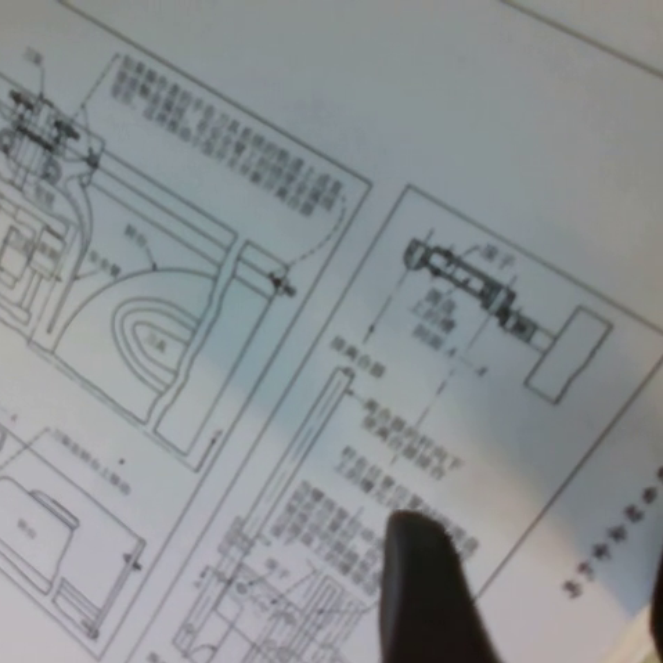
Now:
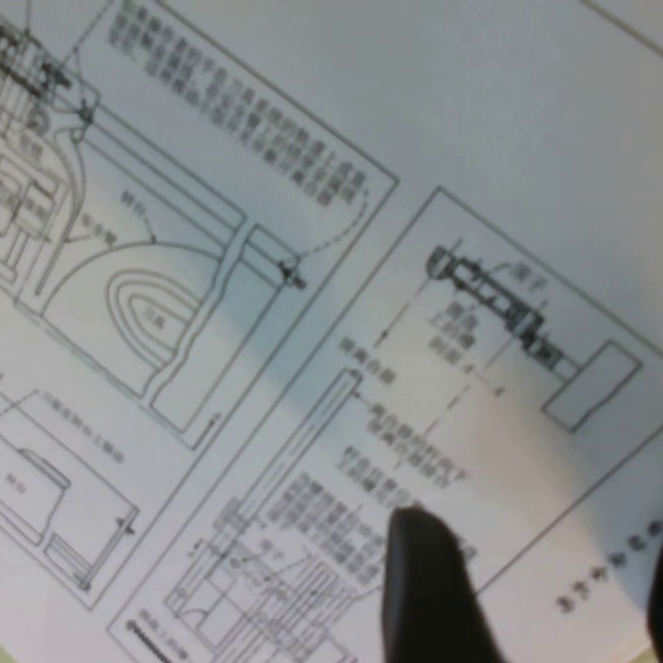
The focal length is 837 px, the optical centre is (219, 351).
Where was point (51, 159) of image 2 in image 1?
[62, 205]
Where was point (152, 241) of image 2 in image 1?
[153, 268]
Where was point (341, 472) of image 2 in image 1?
[340, 475]
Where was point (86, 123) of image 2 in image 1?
[93, 169]
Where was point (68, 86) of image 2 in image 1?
[77, 138]
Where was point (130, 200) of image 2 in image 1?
[133, 232]
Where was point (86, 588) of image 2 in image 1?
[94, 636]
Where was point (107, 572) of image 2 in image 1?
[115, 615]
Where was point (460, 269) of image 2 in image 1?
[434, 257]
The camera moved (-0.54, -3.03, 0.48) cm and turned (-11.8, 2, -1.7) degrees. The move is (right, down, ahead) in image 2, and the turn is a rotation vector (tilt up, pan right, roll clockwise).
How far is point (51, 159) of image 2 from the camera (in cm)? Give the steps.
In image 1: (62, 205)
Lens distortion: small
Corrected for the turn = (62, 205) rotated by (11.8, -2, 1.7) degrees = (28, 11)
Parallax in y = 11 - 159 = -148 px
Pixels from centre = 11 - 351 = -340 px
Depth = (focal length * move down - pixels from centre * move ahead) / parallax = (837 * (-3.03) - (-340) * 0.48) / (-148) = (-2536.11 - (-163.2)) / (-148) = -2372.91 / (-148) = 16.0 cm
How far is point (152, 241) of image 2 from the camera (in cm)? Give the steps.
In image 1: (153, 268)
Lens distortion: small
Corrected for the turn = (153, 268) rotated by (11.8, -2, 1.7) degrees = (125, 85)
Parallax in y = 85 - 241 = -156 px
Pixels from centre = 85 - 351 = -266 px
Depth = (focal length * move down - pixels from centre * move ahead) / parallax = (837 * (-3.03) - (-266) * 0.48) / (-156) = (-2536.11 - (-127.68)) / (-156) = -2408.43 / (-156) = 15.4 cm
